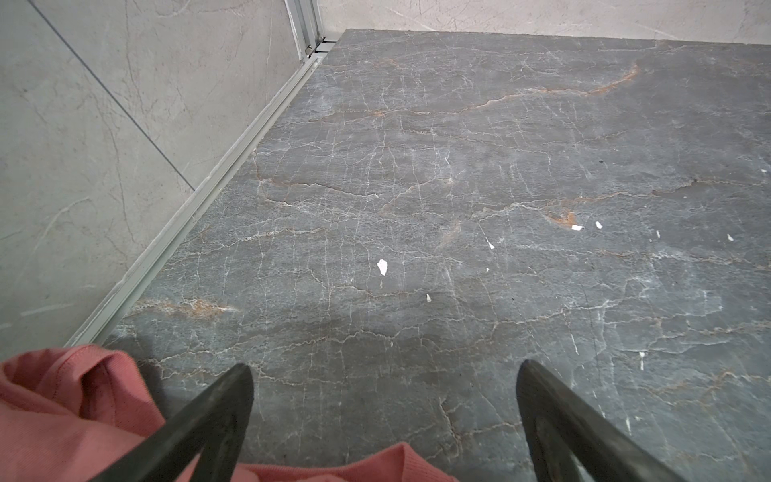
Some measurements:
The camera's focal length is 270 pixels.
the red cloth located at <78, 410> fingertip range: 16.1 centimeters
